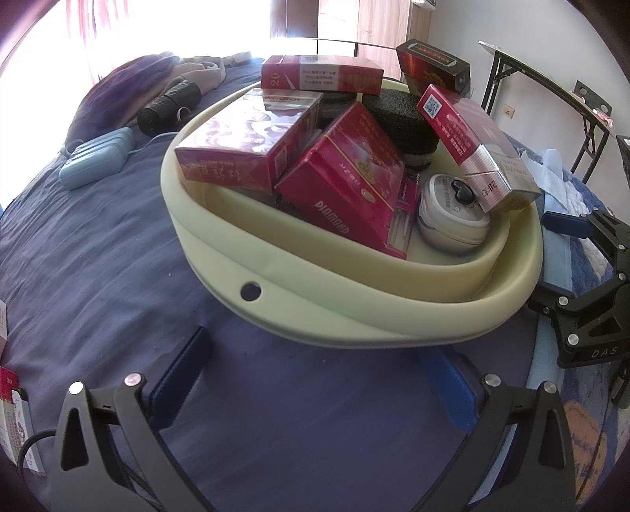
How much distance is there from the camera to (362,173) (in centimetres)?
9.8

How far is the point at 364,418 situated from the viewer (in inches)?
3.29

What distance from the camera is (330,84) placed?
0.111 metres

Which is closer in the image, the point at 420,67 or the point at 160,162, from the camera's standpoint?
the point at 420,67

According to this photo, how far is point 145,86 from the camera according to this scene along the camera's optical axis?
0.221 m

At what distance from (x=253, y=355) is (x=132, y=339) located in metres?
0.066

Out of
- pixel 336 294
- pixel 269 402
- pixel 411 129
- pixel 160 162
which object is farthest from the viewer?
pixel 160 162

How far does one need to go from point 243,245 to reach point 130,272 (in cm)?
9.5

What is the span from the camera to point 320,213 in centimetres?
9.3

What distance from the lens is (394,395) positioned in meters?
0.089

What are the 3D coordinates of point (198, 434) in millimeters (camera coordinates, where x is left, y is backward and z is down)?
(49, -76, 76)

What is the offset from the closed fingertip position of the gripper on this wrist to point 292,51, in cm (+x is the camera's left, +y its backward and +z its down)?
(15.3, -141.0, -185.1)

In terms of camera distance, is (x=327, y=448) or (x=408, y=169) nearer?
(x=327, y=448)

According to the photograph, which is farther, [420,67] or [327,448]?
[420,67]

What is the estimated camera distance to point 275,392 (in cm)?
9.0

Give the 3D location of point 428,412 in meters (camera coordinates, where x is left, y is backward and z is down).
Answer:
(-0.053, -0.082, 0.069)

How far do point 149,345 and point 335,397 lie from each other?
92mm

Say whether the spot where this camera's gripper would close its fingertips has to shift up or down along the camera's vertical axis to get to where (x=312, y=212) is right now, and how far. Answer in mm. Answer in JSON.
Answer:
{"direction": "up", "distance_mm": 53}

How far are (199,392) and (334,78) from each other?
0.173 metres

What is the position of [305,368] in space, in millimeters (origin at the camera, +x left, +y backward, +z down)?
(2, -97, 47)

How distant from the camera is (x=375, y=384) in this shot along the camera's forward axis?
0.304ft

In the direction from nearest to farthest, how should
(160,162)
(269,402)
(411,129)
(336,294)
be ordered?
1. (336,294)
2. (269,402)
3. (411,129)
4. (160,162)

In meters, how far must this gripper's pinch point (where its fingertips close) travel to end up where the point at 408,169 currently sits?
0.110

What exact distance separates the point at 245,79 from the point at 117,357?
40.6 centimetres

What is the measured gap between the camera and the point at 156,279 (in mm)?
114

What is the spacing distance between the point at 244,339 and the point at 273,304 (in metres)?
0.044

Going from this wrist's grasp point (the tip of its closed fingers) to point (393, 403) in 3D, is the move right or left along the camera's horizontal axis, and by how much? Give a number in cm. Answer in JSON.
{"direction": "right", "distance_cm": 3.6}
